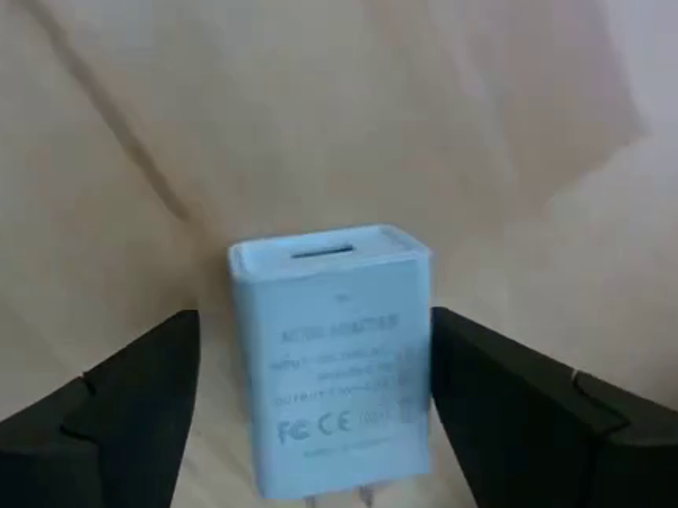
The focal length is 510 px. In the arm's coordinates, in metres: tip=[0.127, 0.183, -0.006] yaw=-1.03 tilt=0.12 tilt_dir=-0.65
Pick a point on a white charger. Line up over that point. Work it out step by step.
White charger: pixel (334, 362)
Going straight down, the gripper lands at: (323, 337)
Gap right in the image ≈ -0.002 m
Gap up in the image ≈ 0.006 m (measured parallel to the ground, though from here the point appears below the landing spot)
Image right, in the arm's axes = (cos(yaw), sin(yaw)) = (cos(-1.03), sin(-1.03)) = (0.515, -0.857)
Image up, in the arm's axes = (-sin(yaw), cos(yaw)) = (0.857, 0.515)
Move = gap right · image right + gap up · image up = -0.002 · (0.515, -0.857) + 0.006 · (0.857, 0.515) = (0.004, 0.005) m
Target = tip + move = (0.127, 0.183) + (0.004, 0.005) = (0.131, 0.188) m
Length of the move = √(0.004² + 0.005²) = 0.006 m
Lined up already (within 0.02 m)? 0.006 < 0.02, so yes
